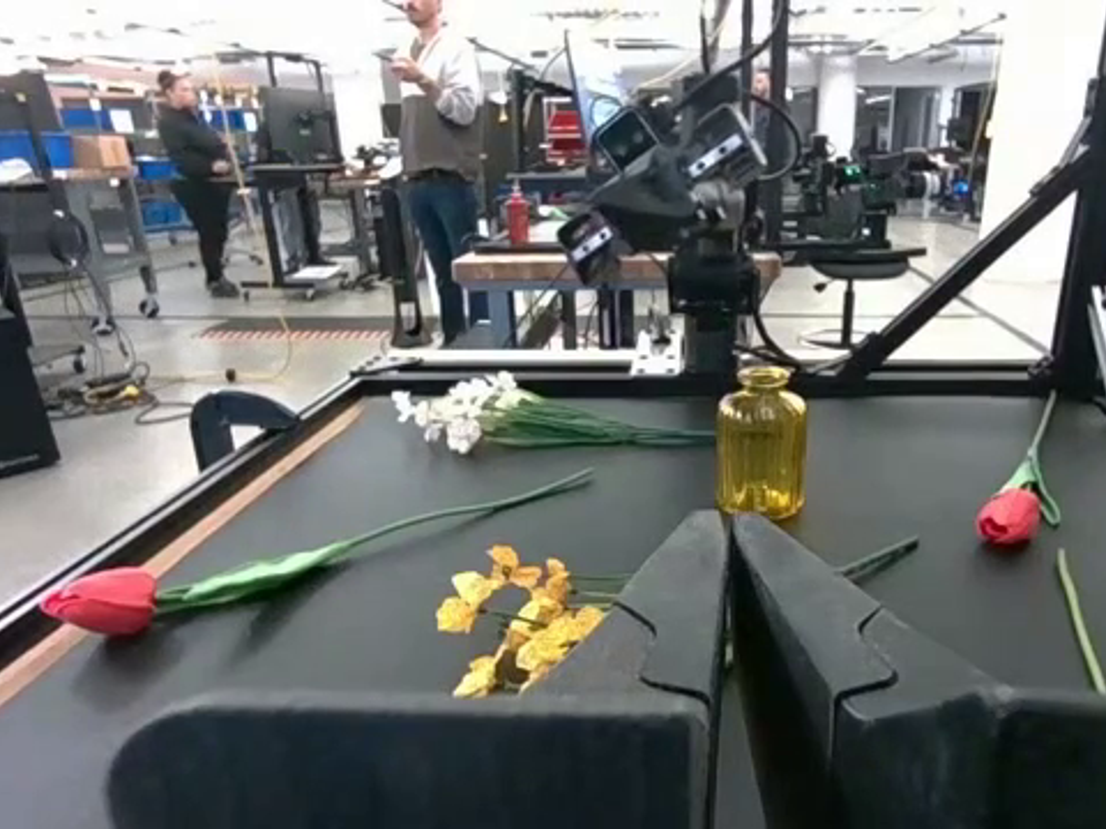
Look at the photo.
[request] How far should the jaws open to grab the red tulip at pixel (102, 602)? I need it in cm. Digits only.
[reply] 3.2
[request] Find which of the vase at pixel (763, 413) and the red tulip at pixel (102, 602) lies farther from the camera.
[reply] vase
